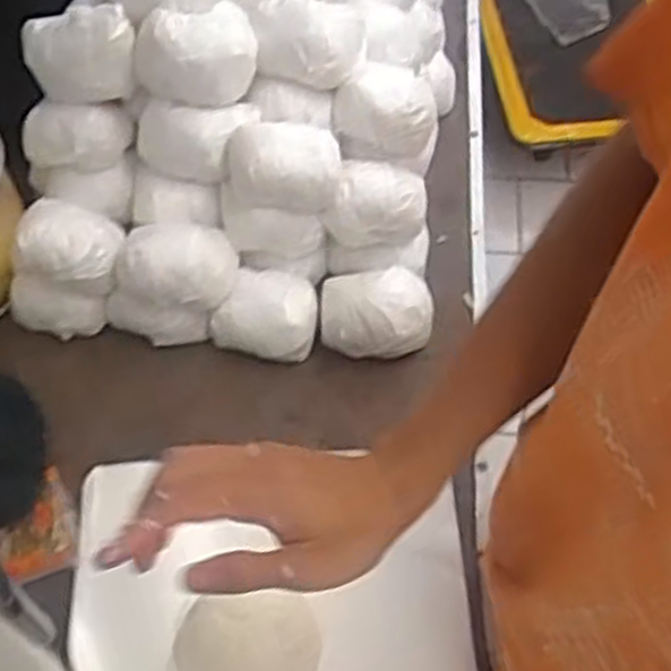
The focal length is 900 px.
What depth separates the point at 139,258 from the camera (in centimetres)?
71.4

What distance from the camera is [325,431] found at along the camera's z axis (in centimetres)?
71.6

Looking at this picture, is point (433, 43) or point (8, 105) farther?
point (8, 105)

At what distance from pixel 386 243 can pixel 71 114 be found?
0.280m

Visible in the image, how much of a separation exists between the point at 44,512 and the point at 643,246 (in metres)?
0.498

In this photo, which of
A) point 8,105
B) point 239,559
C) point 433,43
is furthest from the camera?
point 8,105

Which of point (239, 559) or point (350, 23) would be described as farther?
point (350, 23)

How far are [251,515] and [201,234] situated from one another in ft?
1.112

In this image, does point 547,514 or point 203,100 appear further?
point 203,100

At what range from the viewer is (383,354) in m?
0.763

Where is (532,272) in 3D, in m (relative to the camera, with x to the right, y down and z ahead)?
(0.110, -0.035, 0.499)

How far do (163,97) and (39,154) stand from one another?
0.409 feet

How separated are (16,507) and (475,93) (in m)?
0.604

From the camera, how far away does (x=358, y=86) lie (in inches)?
29.45

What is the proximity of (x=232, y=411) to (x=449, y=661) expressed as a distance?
0.254 m

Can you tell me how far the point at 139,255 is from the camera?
0.713m

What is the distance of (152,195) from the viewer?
2.501 ft

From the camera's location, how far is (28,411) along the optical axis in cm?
73.7

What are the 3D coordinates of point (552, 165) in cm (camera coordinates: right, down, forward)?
(48.1, -37.5, 196.6)

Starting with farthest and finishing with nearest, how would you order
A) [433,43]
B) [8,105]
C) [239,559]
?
1. [8,105]
2. [433,43]
3. [239,559]

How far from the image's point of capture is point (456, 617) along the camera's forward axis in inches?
25.74

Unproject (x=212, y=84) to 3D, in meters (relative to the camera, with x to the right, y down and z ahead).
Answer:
(-0.099, -0.202, 0.725)

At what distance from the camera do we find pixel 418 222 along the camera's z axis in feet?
2.523
